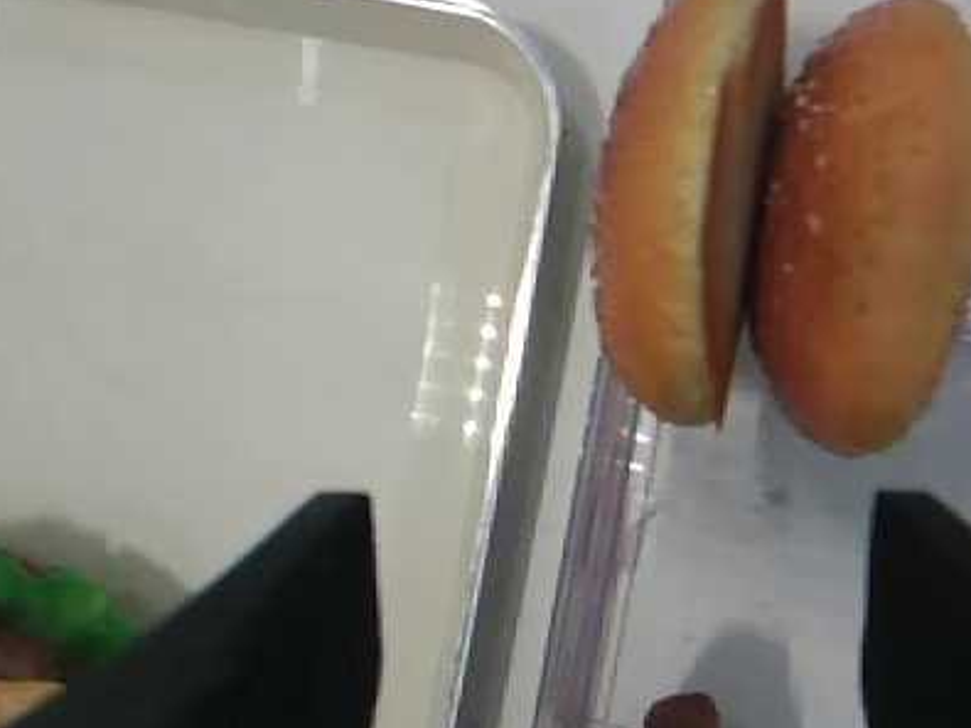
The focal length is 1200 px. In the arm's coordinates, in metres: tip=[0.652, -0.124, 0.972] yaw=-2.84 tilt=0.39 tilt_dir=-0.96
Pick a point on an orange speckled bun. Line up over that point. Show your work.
Orange speckled bun: at (888, 146)
Where the gripper would land: (703, 420)
Offset right in the picture ≈ 0.036 m
Offset up in the picture ≈ 0.056 m
Picture right, in the arm's axes = (cos(yaw), sin(yaw)) = (cos(-2.84), sin(-2.84)) = (-0.955, -0.297)
Picture up, in the arm's axes = (-sin(yaw), cos(yaw)) = (0.297, -0.955)
Move = offset right · picture right + offset up · picture up = 0.036 · (-0.955, -0.297) + 0.056 · (0.297, -0.955) = (-0.018, -0.064) m
New position = tip + move = (0.652, -0.124) + (-0.018, -0.064) = (0.634, -0.188) m
Distance to move = √((-0.018)² + (-0.064)²) = 0.066 m
Lined up already (within 0.02 m)? 0.066 ≥ 0.02, so no
